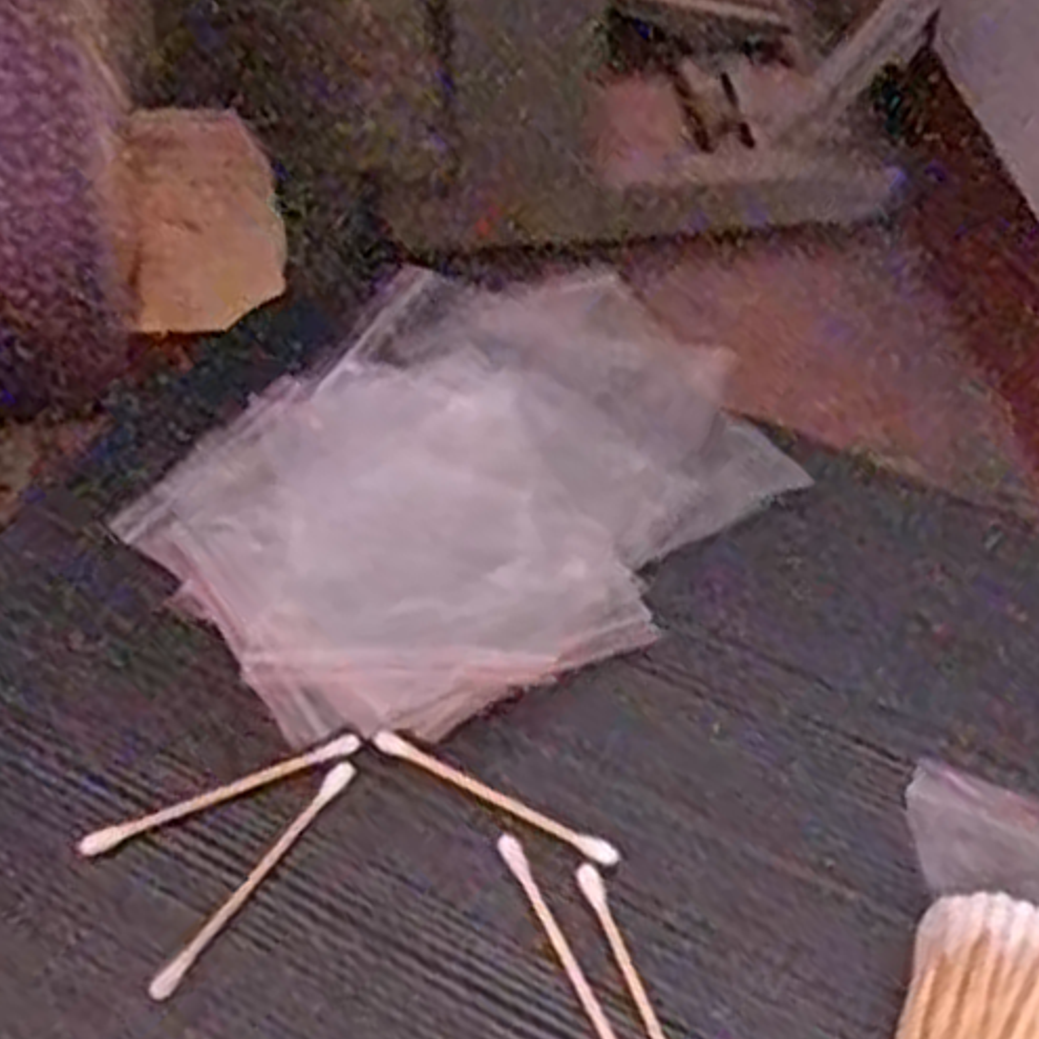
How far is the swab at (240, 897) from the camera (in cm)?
37.4
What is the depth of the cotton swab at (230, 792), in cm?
38.7
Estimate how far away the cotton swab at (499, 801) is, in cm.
38.8
